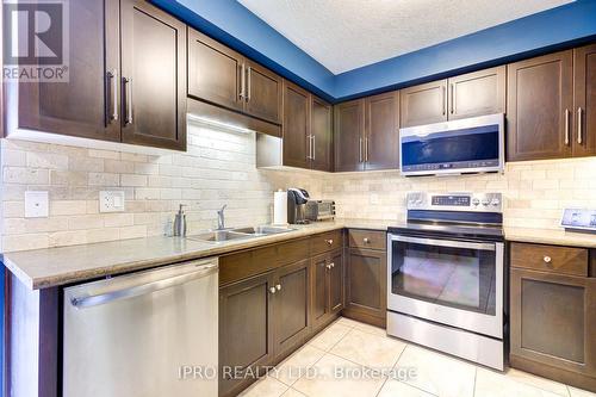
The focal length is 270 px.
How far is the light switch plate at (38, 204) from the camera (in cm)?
132.1
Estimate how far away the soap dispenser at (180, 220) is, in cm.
180.3
